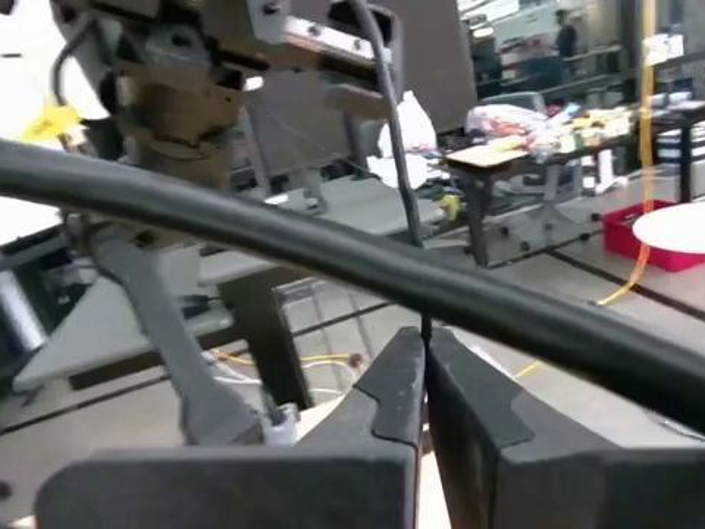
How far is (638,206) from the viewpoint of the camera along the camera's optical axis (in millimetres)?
2808

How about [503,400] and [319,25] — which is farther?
[319,25]

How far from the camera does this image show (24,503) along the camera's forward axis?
6.353 ft

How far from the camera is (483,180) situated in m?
2.067

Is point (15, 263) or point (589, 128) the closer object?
point (589, 128)

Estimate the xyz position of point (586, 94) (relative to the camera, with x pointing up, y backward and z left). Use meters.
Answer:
(1.347, -3.646, -1.861)

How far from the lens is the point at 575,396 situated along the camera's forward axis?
173.4 centimetres

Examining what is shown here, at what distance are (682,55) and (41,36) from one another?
4.391 metres

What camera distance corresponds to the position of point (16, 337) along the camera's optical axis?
2.714 metres

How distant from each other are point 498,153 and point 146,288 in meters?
1.874

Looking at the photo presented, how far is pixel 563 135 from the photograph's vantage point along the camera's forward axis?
2.012m

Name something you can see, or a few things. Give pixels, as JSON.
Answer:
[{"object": "cord", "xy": [414, 237]}]

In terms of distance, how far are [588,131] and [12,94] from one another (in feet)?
9.324

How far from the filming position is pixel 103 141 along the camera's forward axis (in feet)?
0.947

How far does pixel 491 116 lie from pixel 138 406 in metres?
2.263

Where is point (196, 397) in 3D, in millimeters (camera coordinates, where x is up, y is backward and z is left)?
(-144, -523, 169)

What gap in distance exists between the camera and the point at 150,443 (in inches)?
83.39

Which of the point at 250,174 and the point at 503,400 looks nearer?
the point at 503,400
